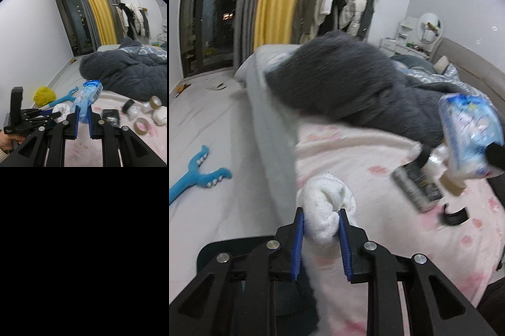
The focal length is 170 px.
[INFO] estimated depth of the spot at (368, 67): 22.7 centimeters
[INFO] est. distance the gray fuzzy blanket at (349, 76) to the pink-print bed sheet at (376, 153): 12.5 centimeters
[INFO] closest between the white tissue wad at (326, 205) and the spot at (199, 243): the white tissue wad at (326, 205)
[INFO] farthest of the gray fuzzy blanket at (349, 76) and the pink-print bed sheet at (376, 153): the pink-print bed sheet
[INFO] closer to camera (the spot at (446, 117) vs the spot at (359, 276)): the spot at (359, 276)
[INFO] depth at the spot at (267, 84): 28.5 centimeters
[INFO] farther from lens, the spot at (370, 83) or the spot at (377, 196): the spot at (370, 83)
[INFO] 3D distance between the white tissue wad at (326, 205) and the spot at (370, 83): 21.3 centimeters
